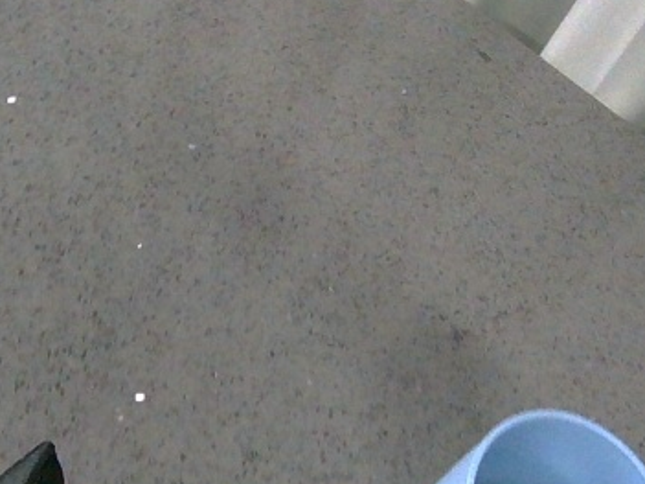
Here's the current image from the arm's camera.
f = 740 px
(1) Tell me the distance from the viewpoint to pixel (331, 161). Tell me briefly.
Solution: Close to 45.6 centimetres.
(2) Estimate the camera's range to pixel (361, 284). Tell me briefly.
Solution: 40.5 centimetres.
(3) the depth at pixel (607, 308)? Tell me briefly.
Solution: It's about 44.9 centimetres away.
(4) What distance is there between pixel (607, 308) and pixel (144, 308)? Tell me briefly.
Solution: It comes to 27.6 centimetres.
(5) For this image, determine the depth of pixel (33, 57). Tell me briefly.
Solution: The depth is 43.3 centimetres.
(6) Between pixel (476, 120) and pixel (144, 308), what's closest to the camera? Tell me briefly.
Solution: Going with pixel (144, 308).
(7) Estimate the camera's range to pixel (482, 357). Tell me briefly.
Solution: Its depth is about 40.0 centimetres.
(8) How far do you reckon pixel (361, 284) is from pixel (482, 357)? Tell me briefly.
Solution: I get 7.7 centimetres.
